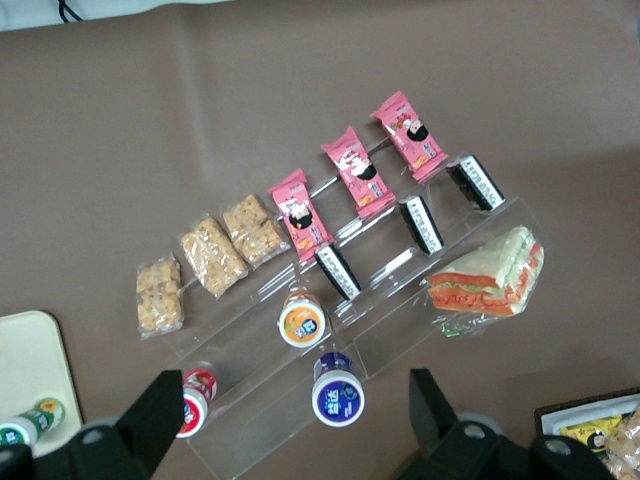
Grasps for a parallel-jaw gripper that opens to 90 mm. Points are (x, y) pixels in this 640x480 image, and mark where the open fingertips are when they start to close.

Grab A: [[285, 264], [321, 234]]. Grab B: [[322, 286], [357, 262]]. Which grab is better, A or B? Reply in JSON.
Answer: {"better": "B", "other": "slips"}

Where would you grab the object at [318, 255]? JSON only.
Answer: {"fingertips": [[321, 280], [352, 258]]}

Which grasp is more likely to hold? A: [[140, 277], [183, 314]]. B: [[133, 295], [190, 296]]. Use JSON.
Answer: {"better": "B", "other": "finger_hits_object"}

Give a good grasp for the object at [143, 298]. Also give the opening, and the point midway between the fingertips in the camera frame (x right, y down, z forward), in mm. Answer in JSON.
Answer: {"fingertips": [[135, 302], [189, 293]], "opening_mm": 85, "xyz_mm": [-252, 89, 597]}

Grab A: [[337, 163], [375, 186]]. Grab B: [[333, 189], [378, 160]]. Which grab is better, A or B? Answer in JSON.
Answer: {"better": "B", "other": "too_narrow"}

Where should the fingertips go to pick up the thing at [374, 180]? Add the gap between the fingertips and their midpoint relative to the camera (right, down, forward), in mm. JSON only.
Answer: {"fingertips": [[337, 186], [375, 163]], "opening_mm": 68, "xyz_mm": [48, -99, 586]}

